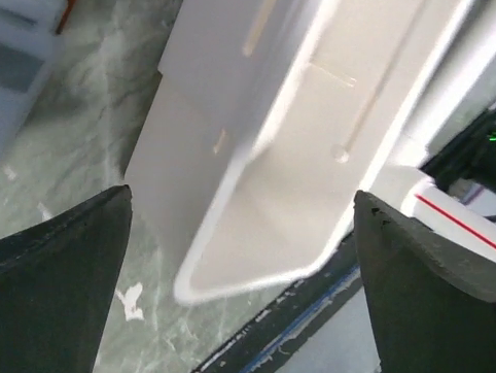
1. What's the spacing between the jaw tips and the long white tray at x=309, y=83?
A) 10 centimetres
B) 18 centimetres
A
